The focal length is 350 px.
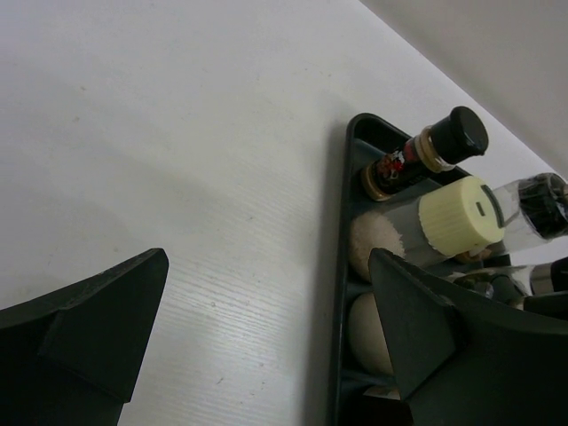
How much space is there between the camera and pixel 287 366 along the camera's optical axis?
0.764 feet

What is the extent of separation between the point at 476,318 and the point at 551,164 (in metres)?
0.766

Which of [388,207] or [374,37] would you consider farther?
[374,37]

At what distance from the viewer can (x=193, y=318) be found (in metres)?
0.211

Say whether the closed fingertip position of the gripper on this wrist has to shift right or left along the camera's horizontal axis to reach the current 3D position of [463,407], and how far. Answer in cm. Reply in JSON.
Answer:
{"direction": "right", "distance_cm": 4.6}

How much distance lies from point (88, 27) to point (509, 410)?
0.300 metres

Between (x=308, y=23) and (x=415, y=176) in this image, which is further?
(x=308, y=23)

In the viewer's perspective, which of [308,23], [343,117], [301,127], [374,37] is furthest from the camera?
[374,37]

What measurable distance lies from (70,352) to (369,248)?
0.730ft

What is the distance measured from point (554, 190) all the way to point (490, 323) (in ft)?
0.988

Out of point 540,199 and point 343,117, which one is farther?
point 343,117

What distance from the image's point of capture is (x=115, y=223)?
206mm

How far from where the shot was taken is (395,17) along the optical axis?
0.484m

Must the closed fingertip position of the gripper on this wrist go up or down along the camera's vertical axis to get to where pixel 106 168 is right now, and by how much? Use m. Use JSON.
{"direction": "up", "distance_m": 0.048}

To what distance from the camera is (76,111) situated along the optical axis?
215 mm

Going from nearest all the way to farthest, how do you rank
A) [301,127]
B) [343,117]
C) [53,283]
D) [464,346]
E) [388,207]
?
[464,346] < [53,283] < [388,207] < [301,127] < [343,117]

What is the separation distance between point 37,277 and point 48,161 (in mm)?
67

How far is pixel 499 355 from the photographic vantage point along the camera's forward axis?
6.1 centimetres

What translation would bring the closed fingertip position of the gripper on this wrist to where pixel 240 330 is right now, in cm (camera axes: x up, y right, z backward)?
(-5.6, -1.9, -7.4)

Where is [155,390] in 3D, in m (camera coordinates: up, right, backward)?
(-0.095, -0.067, -0.188)

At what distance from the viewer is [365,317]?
9.90 inches

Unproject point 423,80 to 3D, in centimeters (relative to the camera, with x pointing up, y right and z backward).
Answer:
(19.0, 20.2, -47.4)

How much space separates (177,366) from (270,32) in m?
0.307

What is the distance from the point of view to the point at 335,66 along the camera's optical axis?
37.5 cm

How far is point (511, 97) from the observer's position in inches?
21.83

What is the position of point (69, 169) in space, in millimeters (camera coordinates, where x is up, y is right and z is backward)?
(28, -123, -203)

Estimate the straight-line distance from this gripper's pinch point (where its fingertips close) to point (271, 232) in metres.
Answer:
0.112
